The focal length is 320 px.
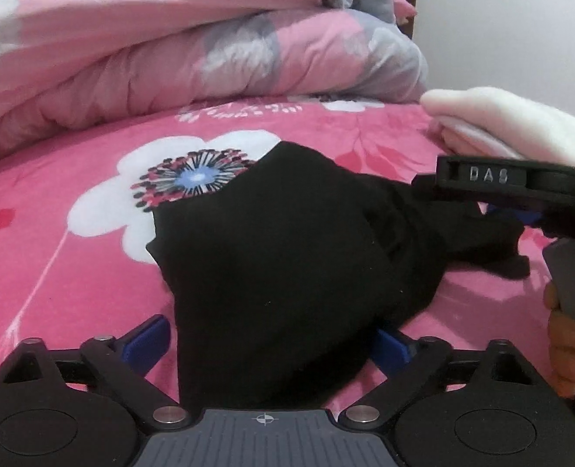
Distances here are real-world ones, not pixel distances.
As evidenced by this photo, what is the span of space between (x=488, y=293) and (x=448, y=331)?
57 millimetres

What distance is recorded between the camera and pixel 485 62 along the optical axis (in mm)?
1197

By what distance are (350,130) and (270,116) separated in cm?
12.1

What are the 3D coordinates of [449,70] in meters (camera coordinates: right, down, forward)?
(0.880, -0.873, 1.439)

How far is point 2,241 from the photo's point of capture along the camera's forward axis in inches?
8.57

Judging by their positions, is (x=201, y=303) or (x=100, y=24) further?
(x=100, y=24)

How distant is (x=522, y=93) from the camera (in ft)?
3.451

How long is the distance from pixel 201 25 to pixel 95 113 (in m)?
0.220

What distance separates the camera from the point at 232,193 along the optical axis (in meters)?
0.168

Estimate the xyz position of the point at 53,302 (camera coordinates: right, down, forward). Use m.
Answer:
(-0.156, 0.045, 0.174)

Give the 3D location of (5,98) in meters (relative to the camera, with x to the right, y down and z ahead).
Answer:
(-0.371, -0.188, 0.284)

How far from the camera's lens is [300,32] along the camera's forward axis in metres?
0.504

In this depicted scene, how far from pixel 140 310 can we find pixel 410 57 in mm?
699

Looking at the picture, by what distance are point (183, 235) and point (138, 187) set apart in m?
0.185

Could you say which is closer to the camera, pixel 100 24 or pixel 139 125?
pixel 100 24

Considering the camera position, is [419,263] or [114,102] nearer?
[419,263]

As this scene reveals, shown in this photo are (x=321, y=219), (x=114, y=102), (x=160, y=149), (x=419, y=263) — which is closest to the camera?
(x=321, y=219)

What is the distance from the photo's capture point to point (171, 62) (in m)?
0.427

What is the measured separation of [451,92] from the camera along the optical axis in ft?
1.361

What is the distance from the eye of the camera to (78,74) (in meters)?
0.365

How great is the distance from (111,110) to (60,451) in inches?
19.86

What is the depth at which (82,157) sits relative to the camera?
0.348 meters

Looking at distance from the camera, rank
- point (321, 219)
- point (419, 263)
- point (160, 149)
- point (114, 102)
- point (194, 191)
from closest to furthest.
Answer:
point (321, 219) → point (419, 263) → point (194, 191) → point (160, 149) → point (114, 102)
